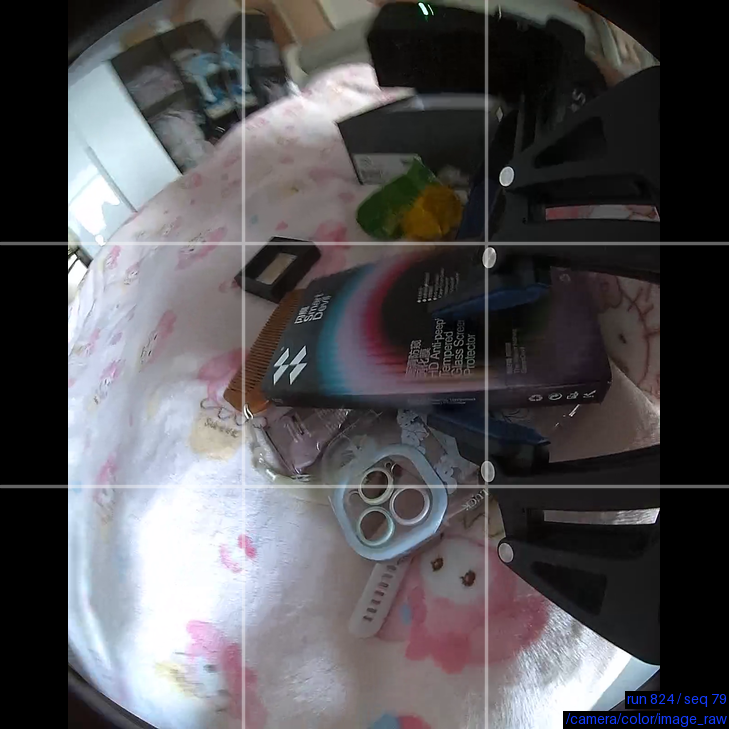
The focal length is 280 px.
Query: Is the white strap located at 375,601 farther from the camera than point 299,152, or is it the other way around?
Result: Point 299,152
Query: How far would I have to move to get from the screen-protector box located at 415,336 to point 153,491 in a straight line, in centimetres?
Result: 19.5 cm
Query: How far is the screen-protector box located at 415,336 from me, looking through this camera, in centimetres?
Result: 12.6 cm
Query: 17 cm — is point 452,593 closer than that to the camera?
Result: Yes
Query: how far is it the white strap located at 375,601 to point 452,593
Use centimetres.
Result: 3.6 cm
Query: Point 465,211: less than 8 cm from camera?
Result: No
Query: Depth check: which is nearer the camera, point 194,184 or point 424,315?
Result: Point 424,315
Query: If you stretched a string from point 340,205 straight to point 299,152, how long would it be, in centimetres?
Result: 46.4 cm
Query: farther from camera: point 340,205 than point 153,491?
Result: Yes
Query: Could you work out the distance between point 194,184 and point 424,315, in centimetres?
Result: 86.5 cm
